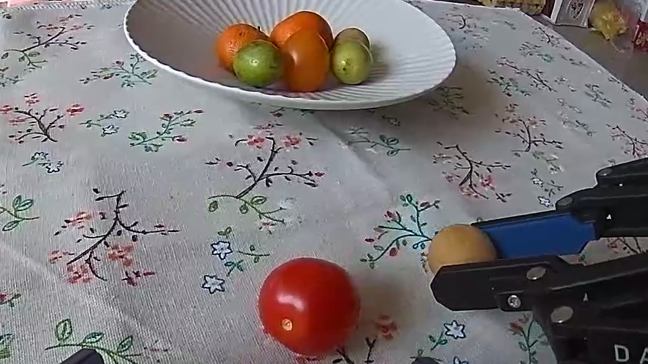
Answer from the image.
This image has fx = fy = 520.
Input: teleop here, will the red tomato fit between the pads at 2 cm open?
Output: no
